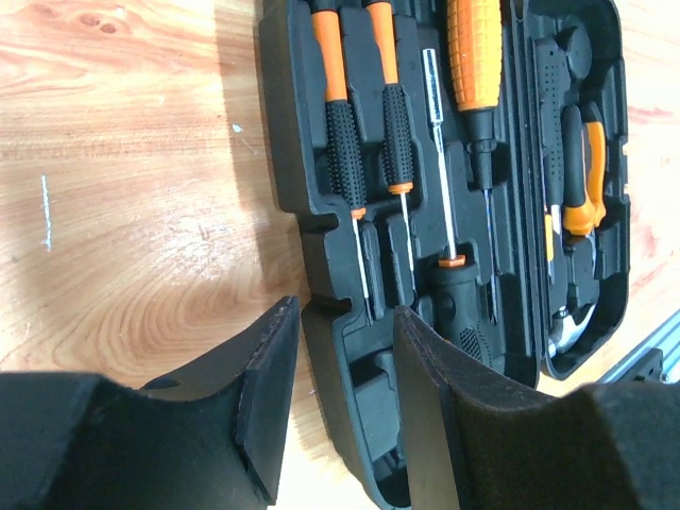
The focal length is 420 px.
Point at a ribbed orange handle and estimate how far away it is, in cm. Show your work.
Pixel: (475, 36)
Edge pixels: (451, 55), (500, 55)
Span in pixels = 500 − 451 = 49 px
Physical span ≈ 2.5 cm
Distance from the camera = focal length × physical span ÷ span in pixels = 420 × 2.5 ÷ 49 = 21.4 cm
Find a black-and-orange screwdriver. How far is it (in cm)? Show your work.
Pixel: (347, 183)
Edge pixels: (329, 162), (361, 158)
Span in pixels = √((361 − 329)² + (162 − 158)²) = 32 px
Physical span ≈ 1.3 cm
Distance from the camera = focal length × physical span ÷ span in pixels = 420 × 1.3 ÷ 32 = 17.1 cm
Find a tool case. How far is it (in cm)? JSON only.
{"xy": [548, 74], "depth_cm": 26.3}
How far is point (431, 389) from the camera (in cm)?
7.8
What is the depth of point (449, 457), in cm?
6.4
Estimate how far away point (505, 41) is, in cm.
21.7
